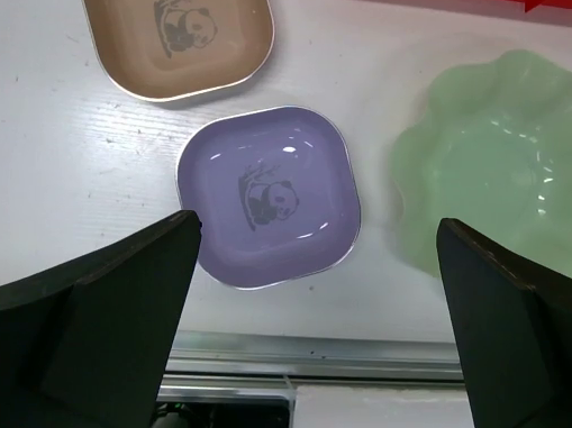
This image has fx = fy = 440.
Input: Where should a robot be, right or left of the tan plate at x=176, y=7, to push it away from the side edge of the picture it's nearest?
Output: Left
Input: A crop window starts centred on the image; to move it farther from the tan plate at x=176, y=7, should it slide left or right?
Output: Right
